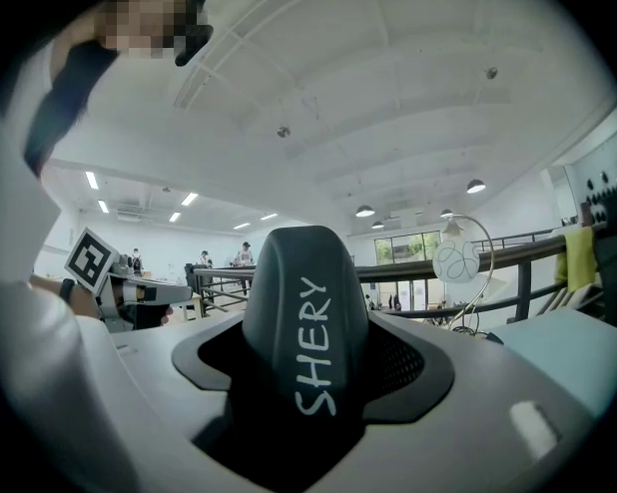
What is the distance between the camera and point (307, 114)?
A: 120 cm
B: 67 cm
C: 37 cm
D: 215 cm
D

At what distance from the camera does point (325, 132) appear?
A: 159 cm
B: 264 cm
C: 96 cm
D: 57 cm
B

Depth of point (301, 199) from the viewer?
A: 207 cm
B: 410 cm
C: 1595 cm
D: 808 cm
B

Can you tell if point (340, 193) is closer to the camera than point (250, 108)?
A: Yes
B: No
B

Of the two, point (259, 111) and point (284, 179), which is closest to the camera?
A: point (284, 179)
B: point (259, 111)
B

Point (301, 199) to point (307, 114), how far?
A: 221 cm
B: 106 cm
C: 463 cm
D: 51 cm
A

